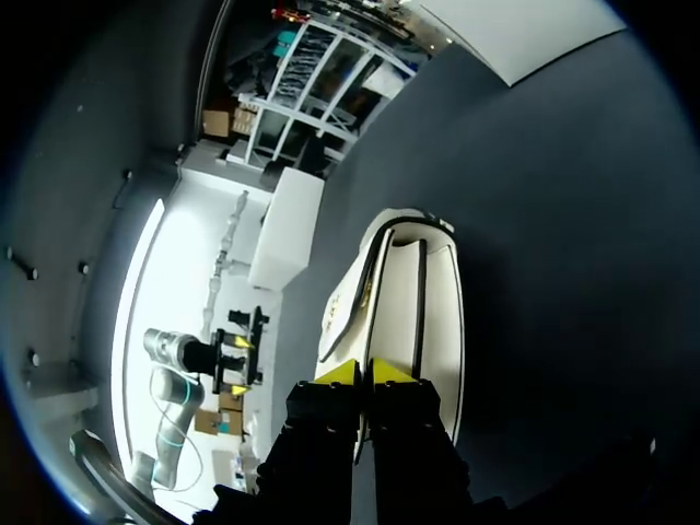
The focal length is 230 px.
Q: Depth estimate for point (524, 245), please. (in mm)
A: roughly 139 mm
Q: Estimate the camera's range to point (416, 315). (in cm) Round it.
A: roughly 13 cm
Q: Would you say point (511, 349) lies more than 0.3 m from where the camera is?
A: no
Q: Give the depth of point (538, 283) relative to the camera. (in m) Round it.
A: roughly 0.12 m
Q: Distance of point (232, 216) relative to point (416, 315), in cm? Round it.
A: roughly 249 cm
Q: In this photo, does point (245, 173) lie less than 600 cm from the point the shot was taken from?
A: yes
